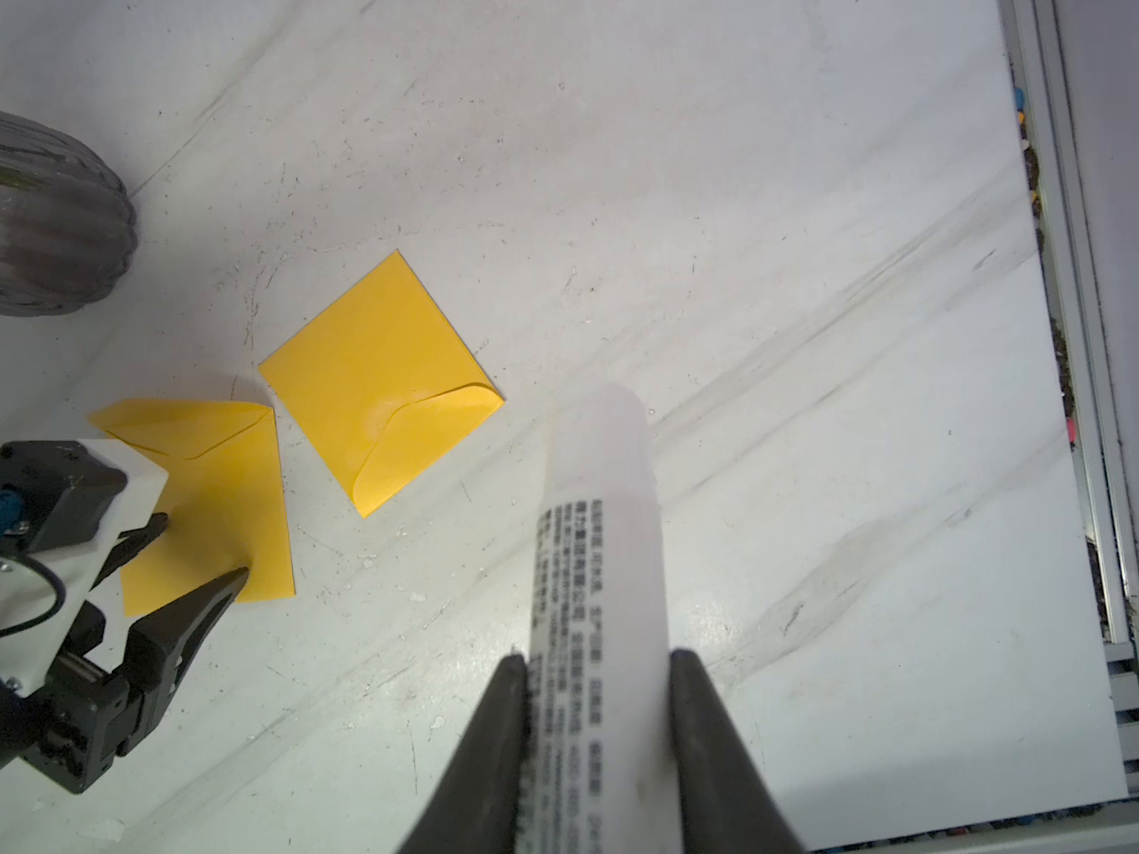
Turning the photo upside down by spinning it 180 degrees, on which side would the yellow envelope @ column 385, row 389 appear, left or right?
right

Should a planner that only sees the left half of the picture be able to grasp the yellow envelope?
yes

